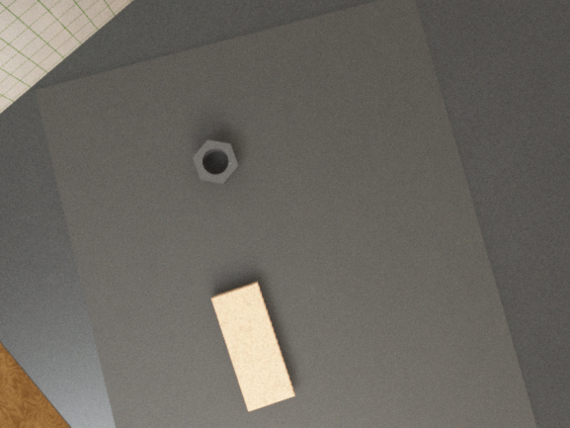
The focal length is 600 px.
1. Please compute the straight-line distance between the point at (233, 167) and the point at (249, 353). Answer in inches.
5.8
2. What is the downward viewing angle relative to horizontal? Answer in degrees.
87
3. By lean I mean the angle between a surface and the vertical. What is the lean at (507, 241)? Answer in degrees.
90
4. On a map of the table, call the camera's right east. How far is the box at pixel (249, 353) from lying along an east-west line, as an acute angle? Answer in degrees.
71
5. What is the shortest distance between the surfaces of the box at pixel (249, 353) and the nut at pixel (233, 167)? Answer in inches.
3.3
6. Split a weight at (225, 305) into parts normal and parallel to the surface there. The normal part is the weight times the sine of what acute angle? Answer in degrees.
90
